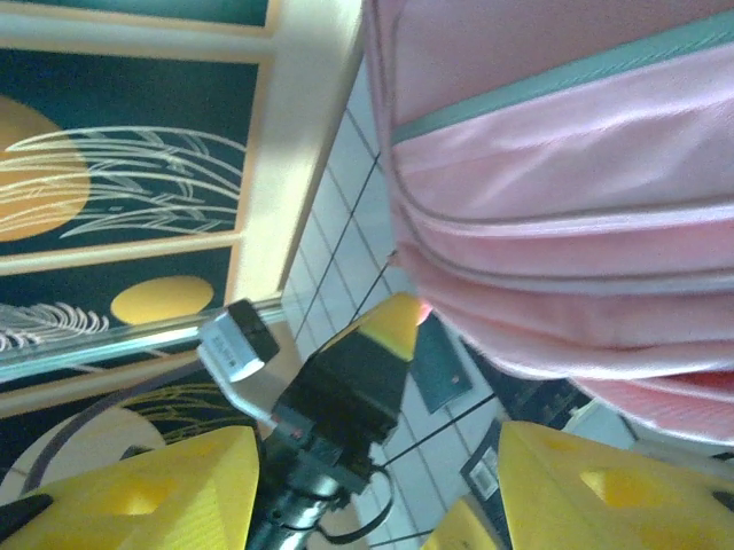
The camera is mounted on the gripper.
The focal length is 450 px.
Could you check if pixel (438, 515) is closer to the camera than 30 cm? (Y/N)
N
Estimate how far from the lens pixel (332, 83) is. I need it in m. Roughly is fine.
0.58 m
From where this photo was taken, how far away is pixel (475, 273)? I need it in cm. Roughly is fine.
24 cm
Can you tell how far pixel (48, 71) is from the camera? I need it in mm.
442 mm
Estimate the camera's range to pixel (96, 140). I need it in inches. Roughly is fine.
21 in
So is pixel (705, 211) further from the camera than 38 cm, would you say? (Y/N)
N
